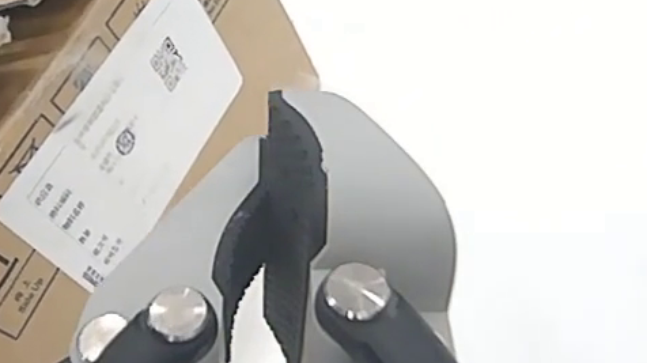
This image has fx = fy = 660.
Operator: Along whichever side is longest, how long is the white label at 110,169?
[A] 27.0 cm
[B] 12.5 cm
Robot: B
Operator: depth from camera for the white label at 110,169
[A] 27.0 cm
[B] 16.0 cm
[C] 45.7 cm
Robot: A
